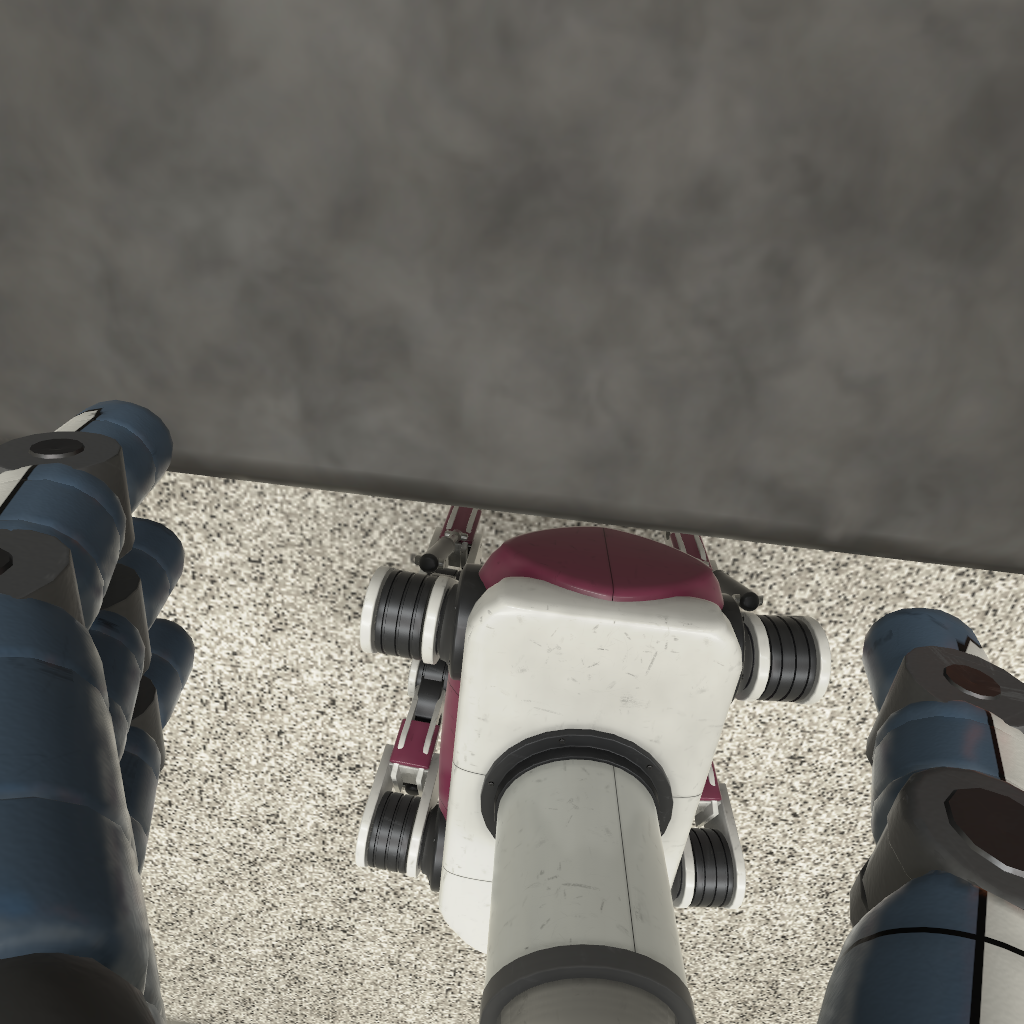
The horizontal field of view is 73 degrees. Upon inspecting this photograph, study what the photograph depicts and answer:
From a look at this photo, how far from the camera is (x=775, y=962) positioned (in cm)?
169.0

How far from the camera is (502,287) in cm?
28.3

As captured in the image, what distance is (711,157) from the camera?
0.260 m

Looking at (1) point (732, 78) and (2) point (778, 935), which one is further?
(2) point (778, 935)

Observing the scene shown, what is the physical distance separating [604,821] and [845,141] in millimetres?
534

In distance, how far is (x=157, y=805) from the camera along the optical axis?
5.073 ft

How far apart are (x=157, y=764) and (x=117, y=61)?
266 millimetres

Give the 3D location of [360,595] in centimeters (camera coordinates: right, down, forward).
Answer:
(-28.2, 15.5, 128.1)

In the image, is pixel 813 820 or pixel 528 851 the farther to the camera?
pixel 813 820

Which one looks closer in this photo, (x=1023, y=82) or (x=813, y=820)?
(x=1023, y=82)

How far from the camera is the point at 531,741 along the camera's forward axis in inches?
26.45

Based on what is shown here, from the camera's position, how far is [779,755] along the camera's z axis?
1.404m

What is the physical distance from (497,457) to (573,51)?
0.159m

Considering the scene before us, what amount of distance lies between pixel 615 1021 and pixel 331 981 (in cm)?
169.5

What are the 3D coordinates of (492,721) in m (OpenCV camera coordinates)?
(-0.019, 0.205, 0.674)

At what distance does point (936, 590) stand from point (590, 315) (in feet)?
3.946

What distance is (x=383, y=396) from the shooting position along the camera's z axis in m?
0.306

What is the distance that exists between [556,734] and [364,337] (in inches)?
19.07

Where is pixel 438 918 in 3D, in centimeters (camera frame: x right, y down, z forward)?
(-17.9, 98.8, 167.4)

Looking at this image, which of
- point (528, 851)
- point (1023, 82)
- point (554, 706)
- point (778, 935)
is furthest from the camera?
point (778, 935)

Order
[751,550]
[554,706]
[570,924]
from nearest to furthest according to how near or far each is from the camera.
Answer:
[570,924] → [554,706] → [751,550]

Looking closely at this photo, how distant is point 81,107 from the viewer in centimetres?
26.2

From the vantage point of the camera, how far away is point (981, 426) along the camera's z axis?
0.300 meters
